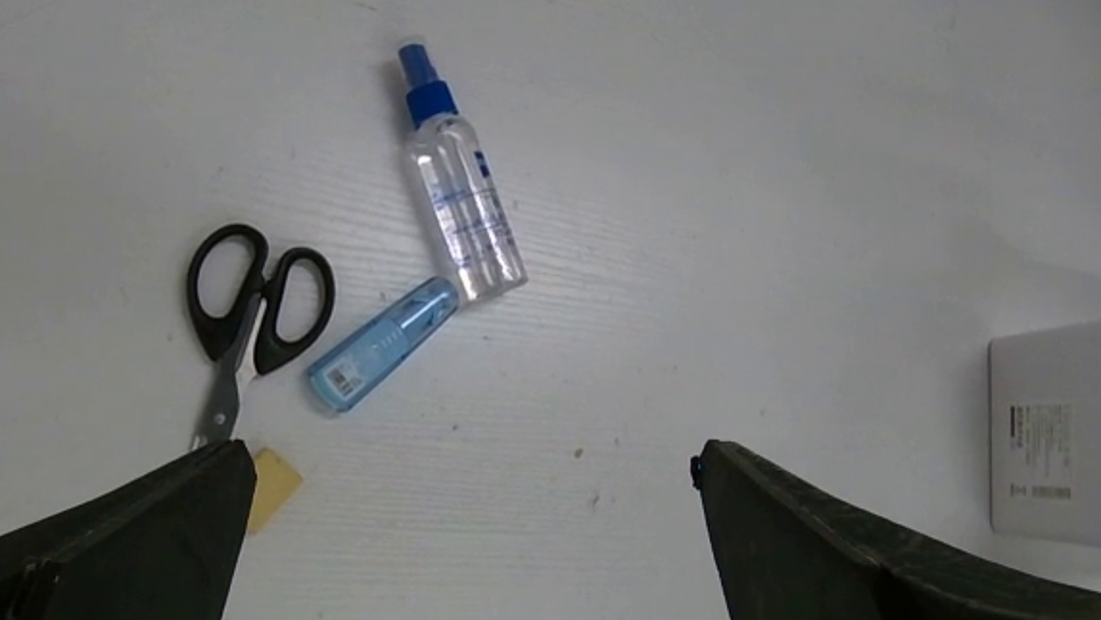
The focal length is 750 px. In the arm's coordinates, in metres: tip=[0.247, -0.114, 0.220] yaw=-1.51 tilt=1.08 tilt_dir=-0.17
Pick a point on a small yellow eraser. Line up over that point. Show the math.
Small yellow eraser: pixel (279, 478)
Spot straight below the gripper: (310, 469)
Offset right in the picture ≈ -0.015 m
Offset up in the picture ≈ -0.004 m
Picture right, in the arm's axes = (cos(yaw), sin(yaw)) = (cos(-1.51), sin(-1.51)) = (0.061, -0.998)
Picture up, in the arm's axes = (-sin(yaw), cos(yaw)) = (0.998, 0.061)
Move = offset right × picture right + offset up × picture up = -0.015 × (0.061, -0.998) + (-0.004) × (0.998, 0.061) = (-0.005, 0.015) m
Target = tip + move = (0.247, -0.114) + (-0.005, 0.015) = (0.242, -0.099) m
Distance to move = √((-0.005)² + 0.015²) = 0.016 m
Lined up to begin with (within 0.02 m)? 0.016 < 0.02, so yes
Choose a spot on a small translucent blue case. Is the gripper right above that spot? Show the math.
Small translucent blue case: pixel (348, 373)
Spot straight below the gripper: (310, 469)
Offset right in the picture ≈ 0.014 m
Offset up in the picture ≈ 0.043 m
Picture right, in the arm's axes = (cos(yaw), sin(yaw)) = (cos(-1.51), sin(-1.51)) = (0.061, -0.998)
Picture up, in the arm's axes = (-sin(yaw), cos(yaw)) = (0.998, 0.061)
Move = offset right × picture right + offset up × picture up = 0.014 × (0.061, -0.998) + 0.043 × (0.998, 0.061) = (0.044, -0.011) m
Target = tip + move = (0.247, -0.114) + (0.044, -0.011) = (0.291, -0.125) m
Distance to move = √(0.044² + (-0.011)²) = 0.045 m
Lined up (within 0.02 m)? 0.045 ≥ 0.02, so no
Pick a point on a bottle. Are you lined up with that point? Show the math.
Bottle: pixel (453, 181)
Spot straight below the gripper: (310, 469)
Offset right in the picture ≈ 0.058 m
Offset up in the picture ≈ 0.136 m
Picture right, in the arm's axes = (cos(yaw), sin(yaw)) = (cos(-1.51), sin(-1.51)) = (0.061, -0.998)
Picture up, in the arm's axes = (-sin(yaw), cos(yaw)) = (0.998, 0.061)
Move = offset right × picture right + offset up × picture up = 0.058 × (0.061, -0.998) + 0.136 × (0.998, 0.061) = (0.139, -0.050) m
Target = tip + move = (0.247, -0.114) + (0.139, -0.050) = (0.386, -0.164) m
Distance to move = √(0.139² + (-0.050)²) = 0.148 m
Lined up (within 0.02 m)? 0.148 ≥ 0.02, so no
